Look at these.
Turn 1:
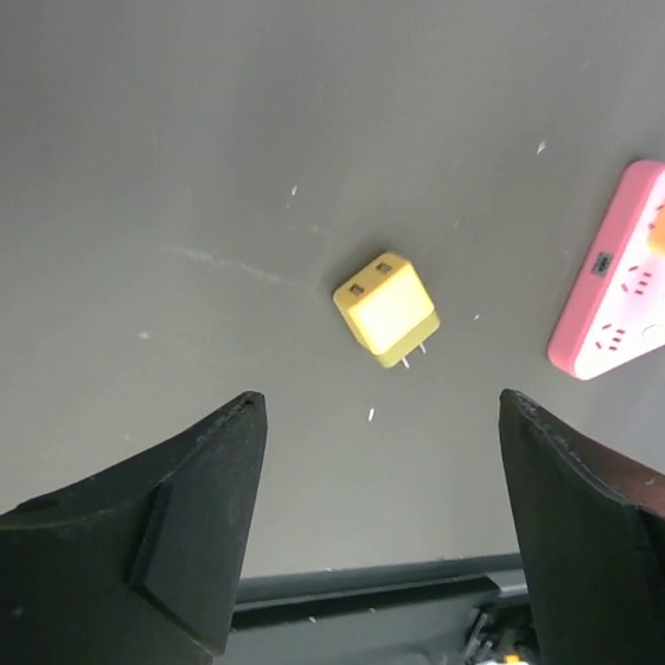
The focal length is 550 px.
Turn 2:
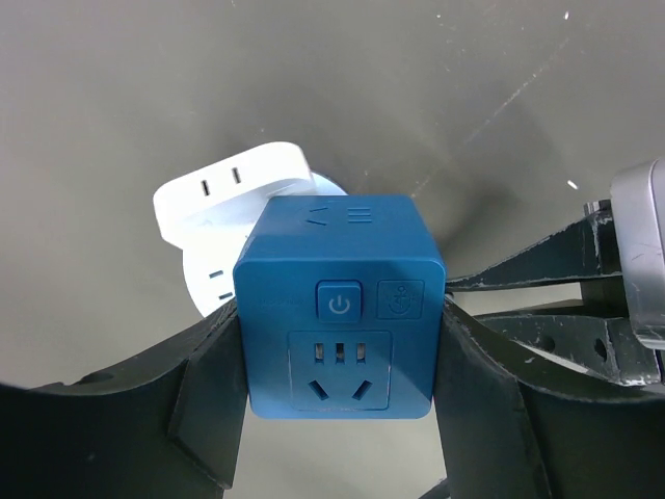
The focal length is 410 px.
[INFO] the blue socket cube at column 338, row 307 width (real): 57 millimeters
